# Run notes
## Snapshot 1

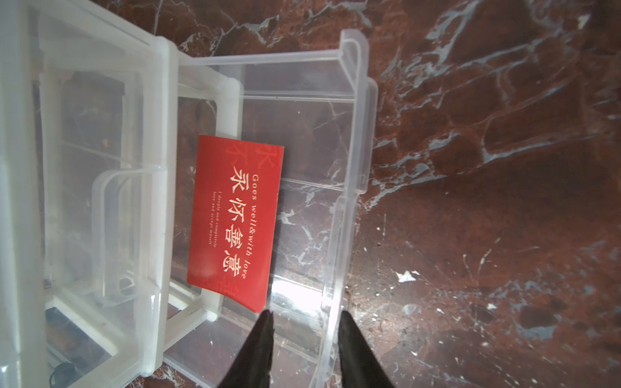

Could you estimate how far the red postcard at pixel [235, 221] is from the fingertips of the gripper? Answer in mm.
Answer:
130 millimetres
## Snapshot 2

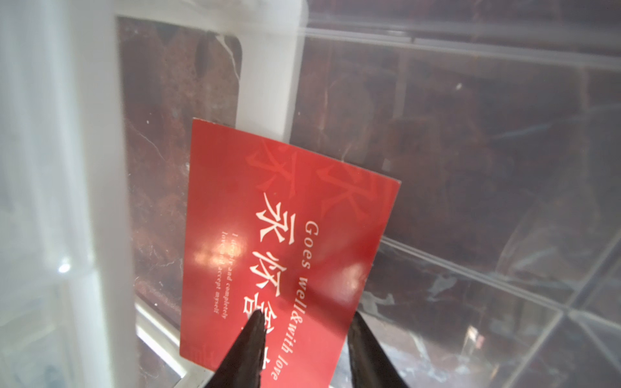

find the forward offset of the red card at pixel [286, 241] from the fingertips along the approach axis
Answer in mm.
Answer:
17 millimetres
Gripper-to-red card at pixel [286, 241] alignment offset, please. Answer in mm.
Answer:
8 millimetres to the left / 26 millimetres up
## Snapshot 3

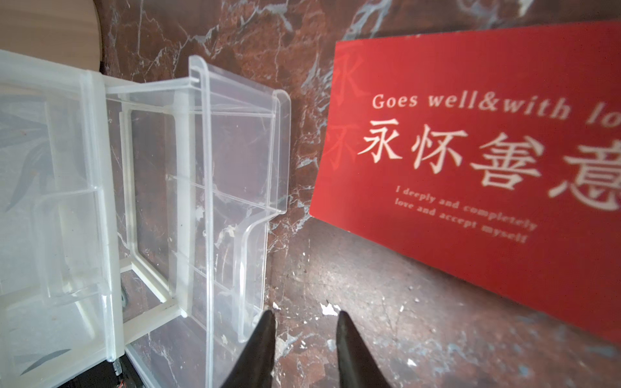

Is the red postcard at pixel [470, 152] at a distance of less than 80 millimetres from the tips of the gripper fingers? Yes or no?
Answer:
No
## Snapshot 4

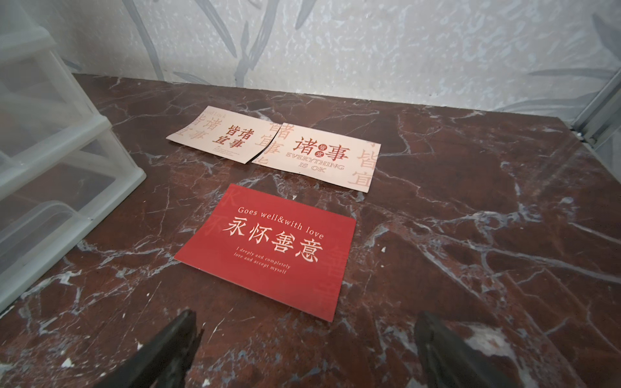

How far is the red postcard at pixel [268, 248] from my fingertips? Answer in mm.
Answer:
110 millimetres
